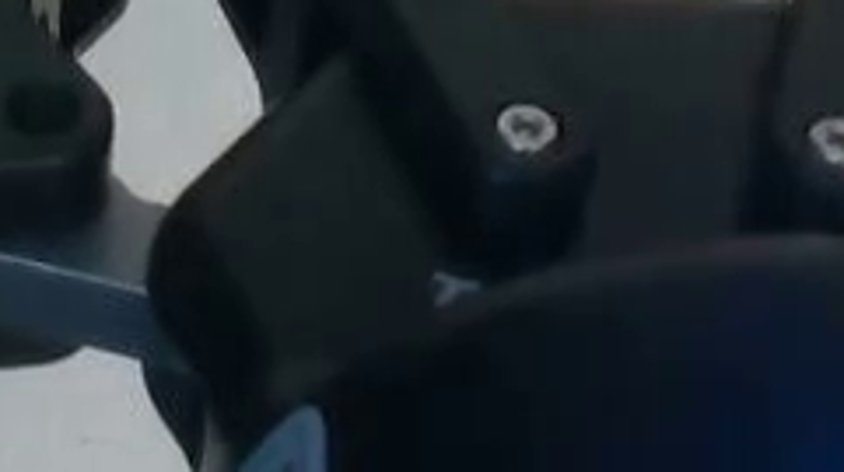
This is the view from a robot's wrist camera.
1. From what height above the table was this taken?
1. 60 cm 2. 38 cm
2
